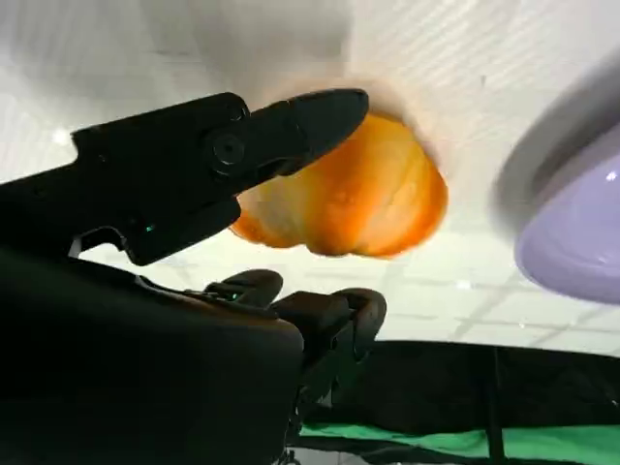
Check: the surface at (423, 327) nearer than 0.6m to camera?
yes
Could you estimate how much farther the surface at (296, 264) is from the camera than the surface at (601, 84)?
0.156m
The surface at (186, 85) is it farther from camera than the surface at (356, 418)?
no
